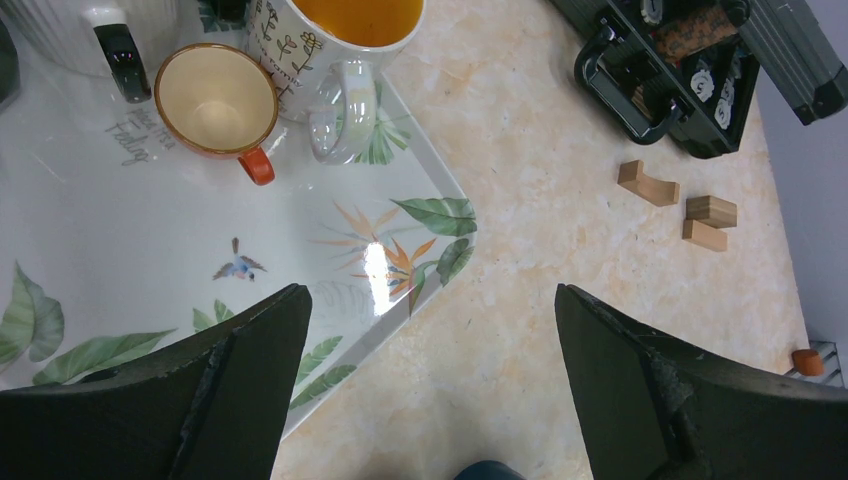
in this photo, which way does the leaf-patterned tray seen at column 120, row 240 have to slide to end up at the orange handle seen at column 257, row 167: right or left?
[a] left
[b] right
[b] right
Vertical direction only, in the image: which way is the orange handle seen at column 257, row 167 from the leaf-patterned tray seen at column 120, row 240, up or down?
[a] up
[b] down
[a] up
